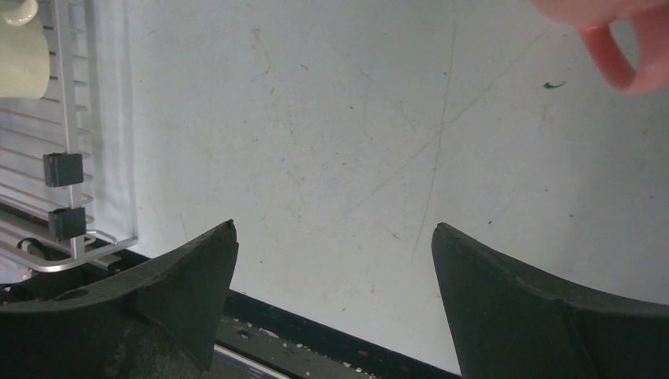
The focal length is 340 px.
how much distance between gripper fingers and the salmon-pink mug at (x=588, y=15)
0.17 m
How far across, left or right, is the beige mug at (x=24, y=49) from the jaws?
left 0.28 m
Is the beige mug at (x=24, y=49) beyond where the jaws end up after a 0.3 m advance along their pointing direction? Return a boolean.
false
